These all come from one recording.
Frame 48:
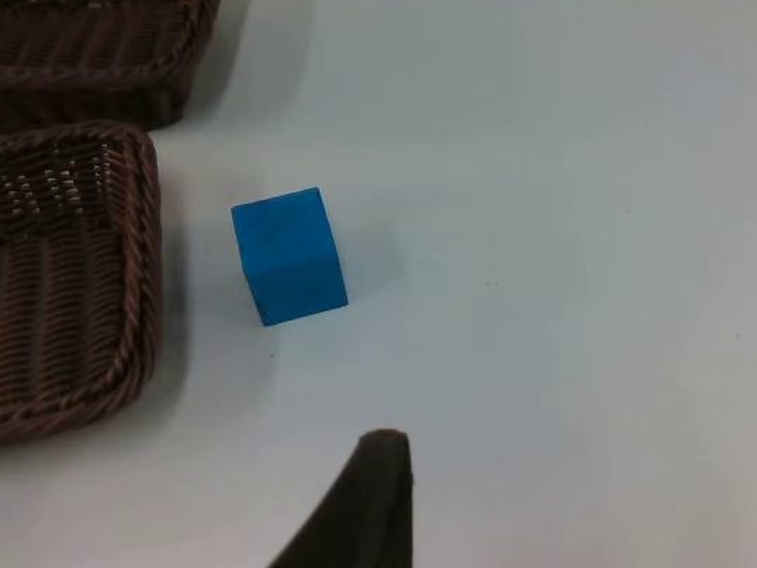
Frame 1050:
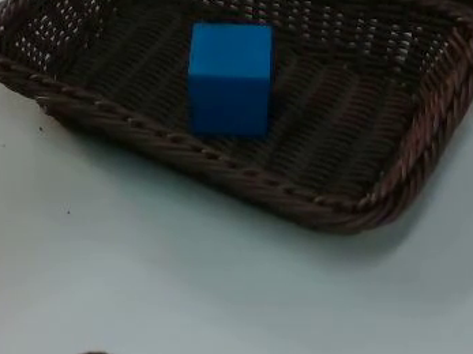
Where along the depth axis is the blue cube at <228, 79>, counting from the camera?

Depth: 49.1 centimetres.

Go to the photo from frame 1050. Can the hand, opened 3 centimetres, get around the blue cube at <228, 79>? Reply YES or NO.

NO

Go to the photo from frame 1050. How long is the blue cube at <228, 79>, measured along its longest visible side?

6.9 centimetres or so.

